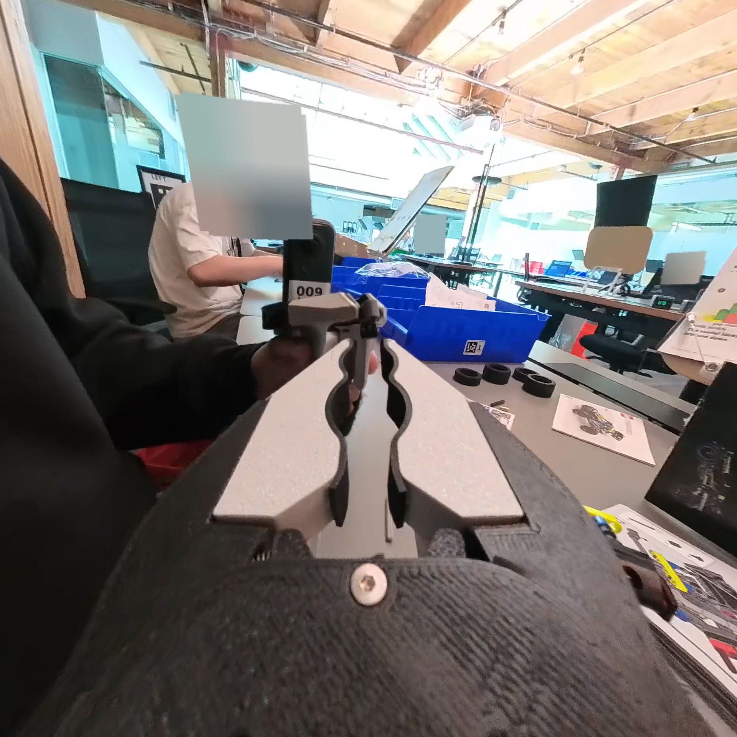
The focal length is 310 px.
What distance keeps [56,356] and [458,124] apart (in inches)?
246.26

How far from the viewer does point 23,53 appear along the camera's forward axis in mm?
512

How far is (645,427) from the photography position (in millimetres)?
433

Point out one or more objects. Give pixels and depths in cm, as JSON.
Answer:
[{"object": "grey table", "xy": [578, 458], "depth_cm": 34.1}, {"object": "printed leaflet", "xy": [602, 430], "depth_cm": 40.5}]

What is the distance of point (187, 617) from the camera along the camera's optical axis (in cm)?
4.6

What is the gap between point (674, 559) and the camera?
0.221 meters

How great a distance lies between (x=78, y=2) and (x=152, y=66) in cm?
135.2

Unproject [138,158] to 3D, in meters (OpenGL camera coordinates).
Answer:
(-3.315, 3.033, -4.462)

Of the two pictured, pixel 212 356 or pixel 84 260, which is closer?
pixel 212 356

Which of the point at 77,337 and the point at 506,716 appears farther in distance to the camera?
the point at 77,337

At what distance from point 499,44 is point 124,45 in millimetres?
4793

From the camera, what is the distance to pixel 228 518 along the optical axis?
0.063 m

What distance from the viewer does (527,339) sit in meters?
0.605

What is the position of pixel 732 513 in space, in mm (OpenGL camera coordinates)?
(279, -111, -237)

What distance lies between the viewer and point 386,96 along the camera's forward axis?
450.1 centimetres

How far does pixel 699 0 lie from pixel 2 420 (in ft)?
18.600

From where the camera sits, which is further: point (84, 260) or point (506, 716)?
point (84, 260)

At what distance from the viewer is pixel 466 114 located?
4792 mm
